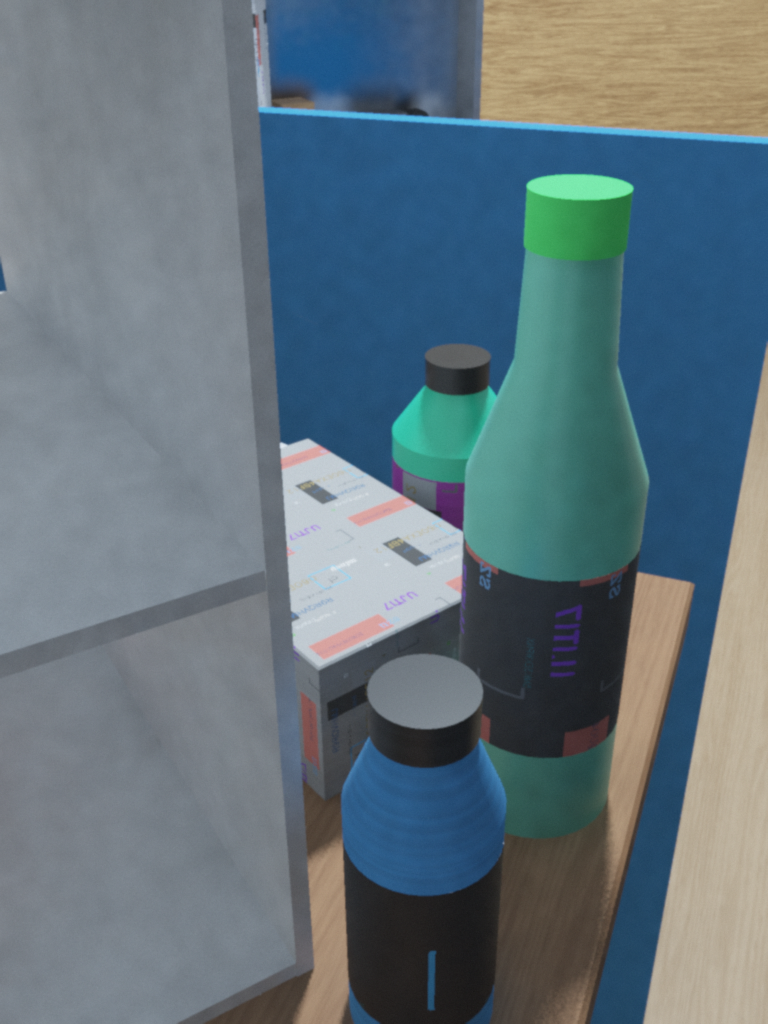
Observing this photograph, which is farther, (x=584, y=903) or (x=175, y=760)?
(x=175, y=760)

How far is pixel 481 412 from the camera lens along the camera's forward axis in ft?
1.58

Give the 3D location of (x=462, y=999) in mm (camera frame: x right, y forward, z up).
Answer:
(23, 307, -141)

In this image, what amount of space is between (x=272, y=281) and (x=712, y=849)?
3.537ft

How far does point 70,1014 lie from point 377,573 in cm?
19.1

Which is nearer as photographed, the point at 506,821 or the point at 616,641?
the point at 616,641

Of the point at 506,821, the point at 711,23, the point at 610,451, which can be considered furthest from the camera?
the point at 711,23

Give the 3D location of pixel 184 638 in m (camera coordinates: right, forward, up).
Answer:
(-0.067, 0.355, -0.042)

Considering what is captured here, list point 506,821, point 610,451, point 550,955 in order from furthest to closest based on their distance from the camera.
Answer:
1. point 506,821
2. point 550,955
3. point 610,451

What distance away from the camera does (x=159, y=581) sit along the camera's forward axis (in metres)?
0.26

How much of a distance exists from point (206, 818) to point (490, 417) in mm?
185

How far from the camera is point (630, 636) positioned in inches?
19.76

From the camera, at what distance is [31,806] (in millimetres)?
403

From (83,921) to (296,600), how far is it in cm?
13.6

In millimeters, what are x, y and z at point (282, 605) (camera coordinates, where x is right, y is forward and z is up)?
(-26, 274, -24)

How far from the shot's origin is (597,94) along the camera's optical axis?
12.016ft

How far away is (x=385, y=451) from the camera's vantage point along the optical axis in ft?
2.96

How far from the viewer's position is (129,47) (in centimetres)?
25.1

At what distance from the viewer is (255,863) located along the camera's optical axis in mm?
353

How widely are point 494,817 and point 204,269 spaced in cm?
15.9

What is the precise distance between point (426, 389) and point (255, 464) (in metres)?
0.25

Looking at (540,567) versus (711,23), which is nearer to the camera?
(540,567)

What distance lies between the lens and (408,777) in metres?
0.27
